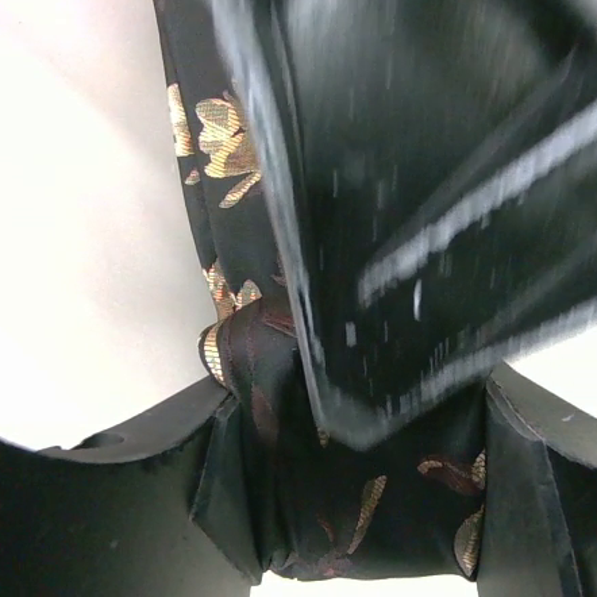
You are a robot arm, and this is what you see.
fingertips—the fabric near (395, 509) distance (centimeters)? Answer in a sentence.

The gap between the jaw tips and the fabric is about 5.3 cm.

